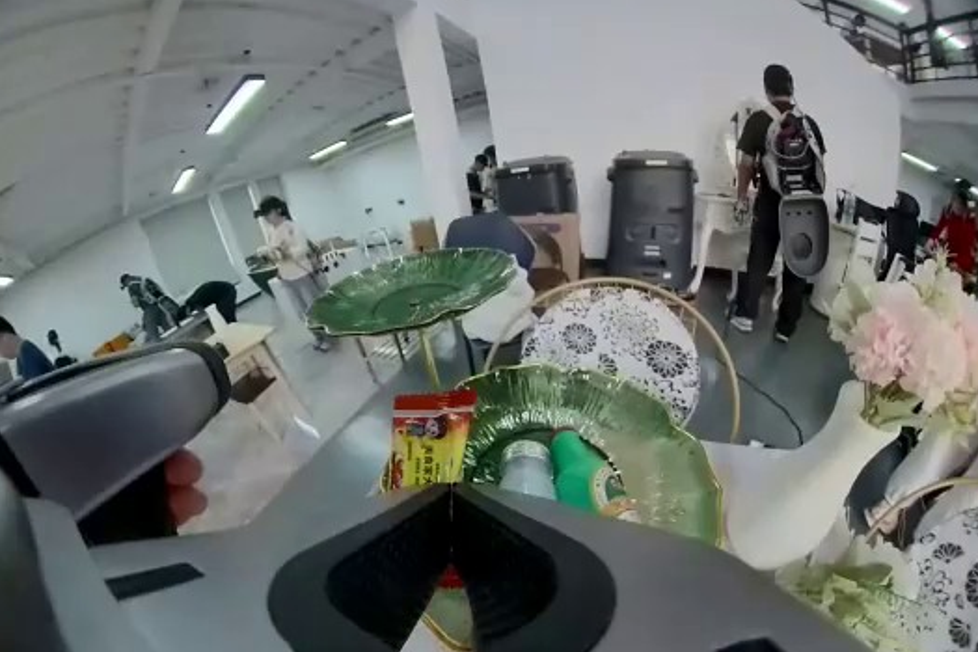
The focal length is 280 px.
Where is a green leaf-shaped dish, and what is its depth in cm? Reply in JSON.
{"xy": [414, 291], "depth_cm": 24.0}
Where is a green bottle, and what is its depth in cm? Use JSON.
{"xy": [587, 483], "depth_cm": 13.1}
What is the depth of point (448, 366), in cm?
176.0
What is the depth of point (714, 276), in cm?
197.3
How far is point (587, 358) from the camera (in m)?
0.627
